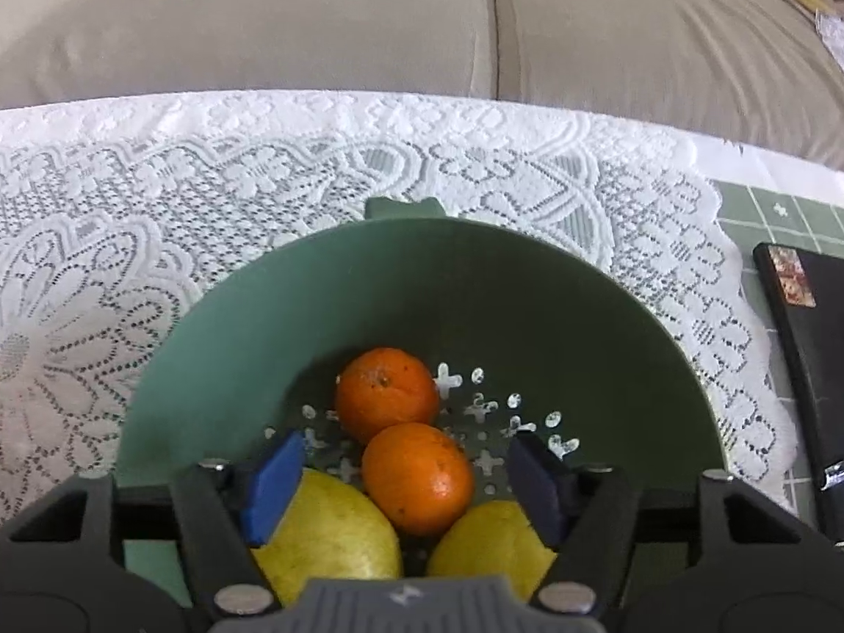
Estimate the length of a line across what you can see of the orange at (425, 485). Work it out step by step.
Physical size ~ 4.4 cm
Edge pixels: (380, 432), (455, 520)
Size in the image = sqrt((455 - 380)**2 + (520 - 432)**2) = 116 px
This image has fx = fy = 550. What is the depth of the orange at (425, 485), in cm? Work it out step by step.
Distance = focal length * physical size / size in the image = 550 * 4.4 / 116 = 20.9 cm
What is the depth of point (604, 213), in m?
0.349
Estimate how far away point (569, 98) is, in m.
0.474
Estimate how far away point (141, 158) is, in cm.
39.1
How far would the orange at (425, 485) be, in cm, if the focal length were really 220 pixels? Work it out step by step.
Distance = focal length * physical size / size in the image = 220 * 4.4 / 116 = 8.3 cm
